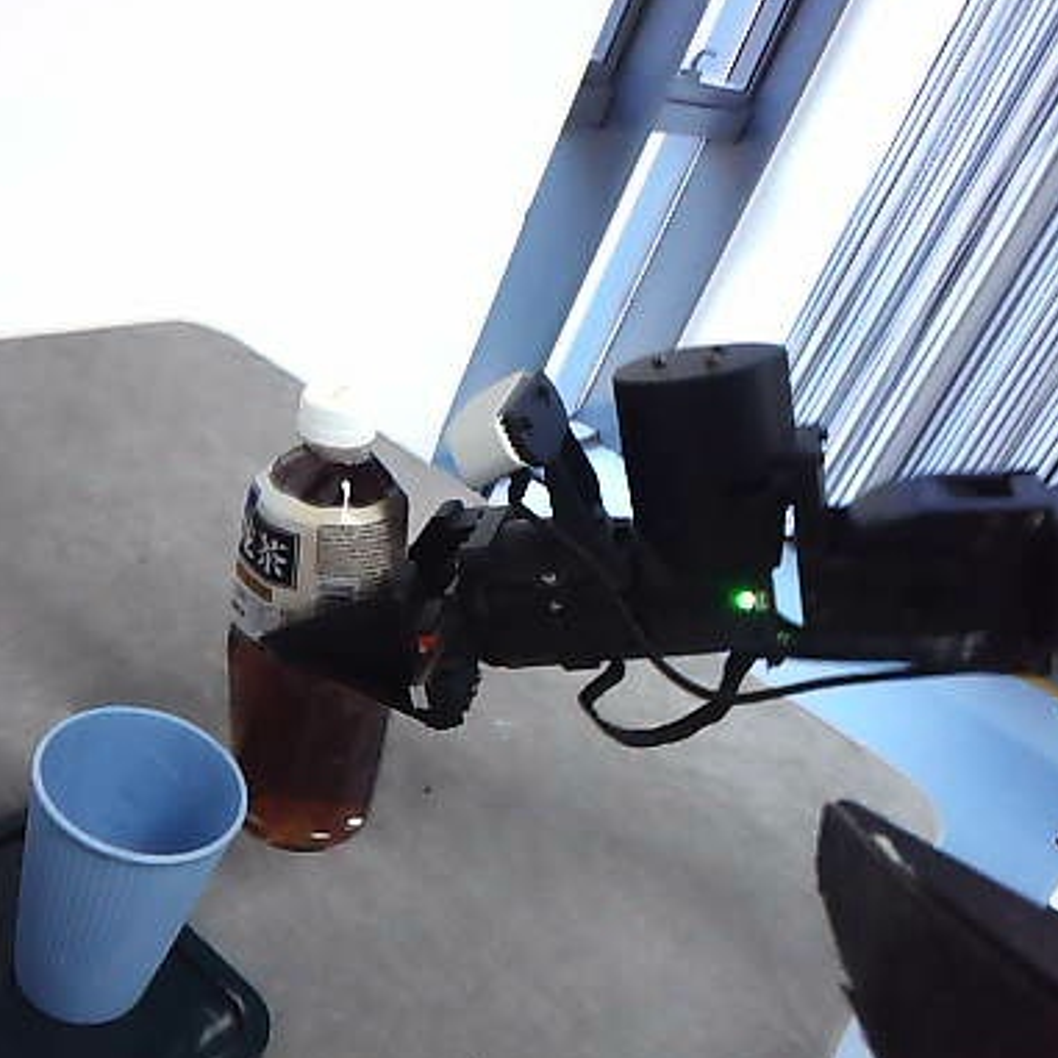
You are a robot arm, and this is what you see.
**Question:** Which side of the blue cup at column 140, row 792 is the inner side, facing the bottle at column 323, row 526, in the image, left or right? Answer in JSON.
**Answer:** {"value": "right"}

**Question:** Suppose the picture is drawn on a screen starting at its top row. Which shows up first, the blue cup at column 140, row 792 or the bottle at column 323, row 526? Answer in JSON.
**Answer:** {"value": "the bottle"}

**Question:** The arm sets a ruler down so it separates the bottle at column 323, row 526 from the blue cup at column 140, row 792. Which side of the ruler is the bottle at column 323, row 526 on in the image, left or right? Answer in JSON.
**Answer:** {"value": "right"}

